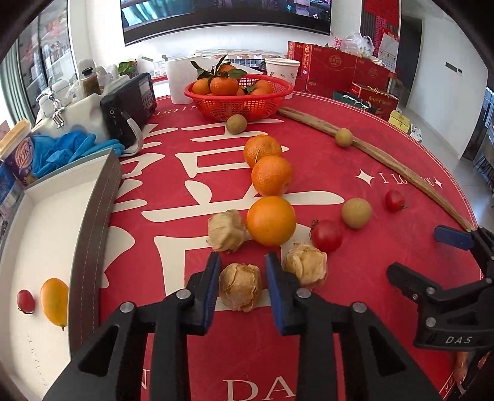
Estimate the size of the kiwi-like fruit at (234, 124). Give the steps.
True size: about 2.8 cm
Edge pixels: (226, 129), (246, 119)
Size in the image = sqrt((246 - 226)^2 + (129 - 119)^2) = 22 px
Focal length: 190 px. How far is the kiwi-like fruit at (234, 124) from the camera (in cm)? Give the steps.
Distance = focal length * true size / size in the image = 190 * 2.8 / 22 = 24.2 cm
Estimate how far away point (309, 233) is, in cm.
14.4
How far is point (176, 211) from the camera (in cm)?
15.9
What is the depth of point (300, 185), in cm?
17.7
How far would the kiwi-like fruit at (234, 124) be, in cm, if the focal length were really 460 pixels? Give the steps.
Distance = focal length * true size / size in the image = 460 * 2.8 / 22 = 58.5 cm
